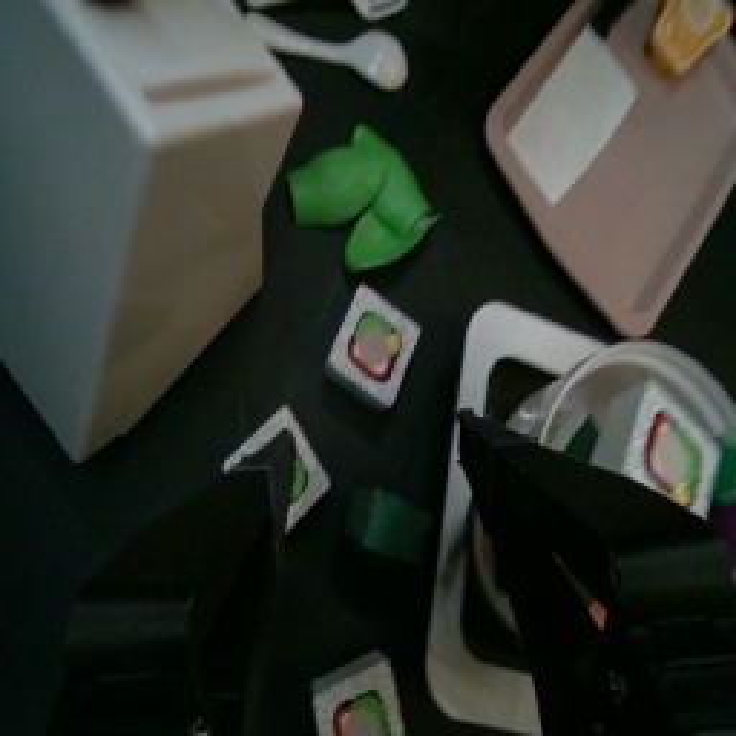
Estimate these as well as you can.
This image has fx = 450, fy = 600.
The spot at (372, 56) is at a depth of 244 millimetres.
